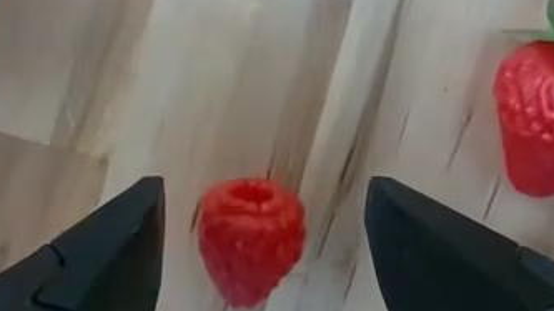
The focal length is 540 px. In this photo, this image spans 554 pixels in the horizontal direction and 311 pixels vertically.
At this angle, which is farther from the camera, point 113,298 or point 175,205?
point 175,205

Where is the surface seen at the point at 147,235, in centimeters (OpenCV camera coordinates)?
(-2.1, 1.3, 8.6)

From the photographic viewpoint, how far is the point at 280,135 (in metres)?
0.126

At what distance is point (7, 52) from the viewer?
114 millimetres

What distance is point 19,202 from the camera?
4.70 inches

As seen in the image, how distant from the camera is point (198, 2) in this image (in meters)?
0.119

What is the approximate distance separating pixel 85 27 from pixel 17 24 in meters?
0.015

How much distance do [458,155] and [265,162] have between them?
46 millimetres

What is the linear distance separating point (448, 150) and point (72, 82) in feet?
0.294

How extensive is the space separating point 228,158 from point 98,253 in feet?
0.188

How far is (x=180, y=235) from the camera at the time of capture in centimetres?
12.6

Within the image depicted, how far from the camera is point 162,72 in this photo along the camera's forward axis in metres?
0.120

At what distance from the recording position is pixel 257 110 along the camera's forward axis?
125mm

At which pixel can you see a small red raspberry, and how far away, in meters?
(248, 241), 0.112 meters

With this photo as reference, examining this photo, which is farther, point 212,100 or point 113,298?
point 212,100

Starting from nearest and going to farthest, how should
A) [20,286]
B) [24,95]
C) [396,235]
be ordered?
[20,286] → [396,235] → [24,95]

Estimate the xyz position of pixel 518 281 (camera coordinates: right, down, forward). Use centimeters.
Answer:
(2.9, 1.5, 6.9)

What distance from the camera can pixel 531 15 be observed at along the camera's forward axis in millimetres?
131
